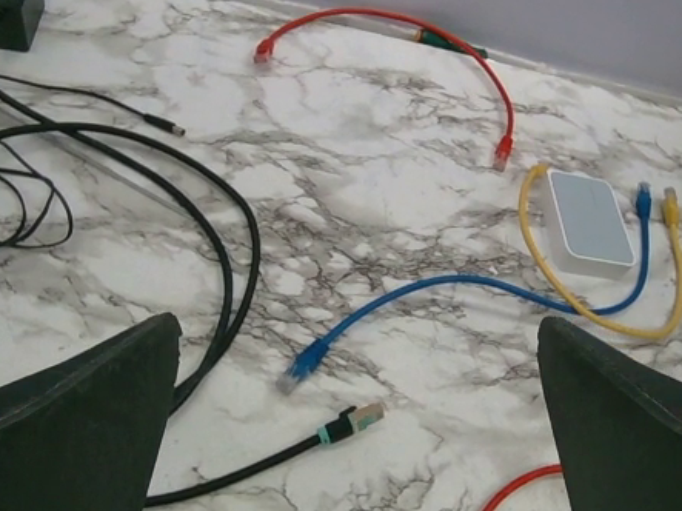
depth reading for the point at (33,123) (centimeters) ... 46
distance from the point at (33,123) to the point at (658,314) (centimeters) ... 53
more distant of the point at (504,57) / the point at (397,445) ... point at (504,57)
